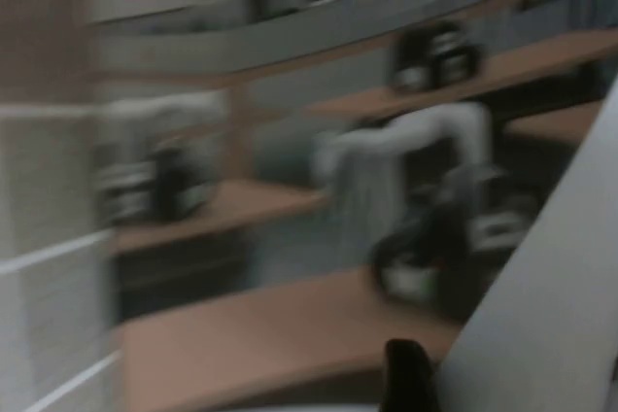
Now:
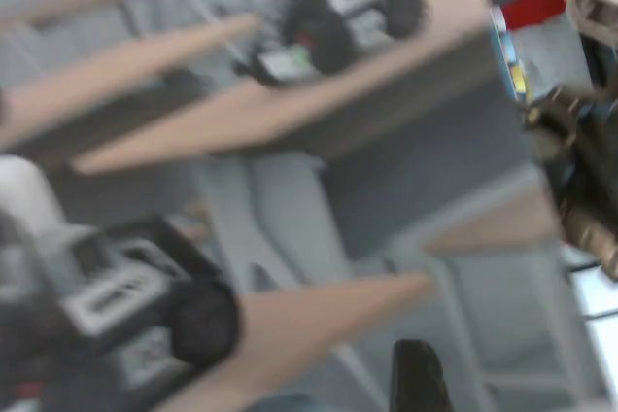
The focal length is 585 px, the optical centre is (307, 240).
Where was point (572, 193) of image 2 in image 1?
out of view
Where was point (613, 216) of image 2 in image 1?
out of view
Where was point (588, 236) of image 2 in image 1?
out of view
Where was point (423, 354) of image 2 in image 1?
on the gripper
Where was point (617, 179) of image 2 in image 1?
out of view
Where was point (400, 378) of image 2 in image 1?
on the gripper
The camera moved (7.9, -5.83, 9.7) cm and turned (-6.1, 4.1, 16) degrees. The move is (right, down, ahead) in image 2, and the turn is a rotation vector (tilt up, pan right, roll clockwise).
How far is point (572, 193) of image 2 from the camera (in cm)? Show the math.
In image 1: out of view, so can't triangulate
Estimated depth: about 25.1 cm
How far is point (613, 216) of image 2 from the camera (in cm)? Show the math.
In image 1: out of view, so can't triangulate
Estimated depth: about 26.5 cm
